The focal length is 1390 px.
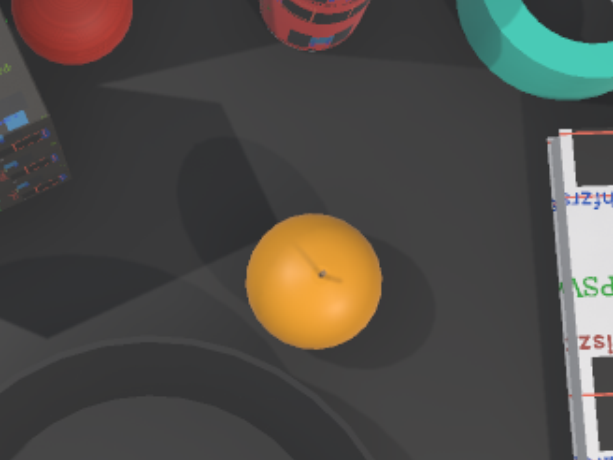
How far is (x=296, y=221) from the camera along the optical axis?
654 mm

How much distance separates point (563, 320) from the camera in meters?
0.706

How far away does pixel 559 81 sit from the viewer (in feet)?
2.255

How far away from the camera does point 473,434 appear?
695 millimetres

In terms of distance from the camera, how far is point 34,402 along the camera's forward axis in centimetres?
64.9

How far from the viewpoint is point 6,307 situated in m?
0.678

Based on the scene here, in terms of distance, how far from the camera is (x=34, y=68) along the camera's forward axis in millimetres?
695
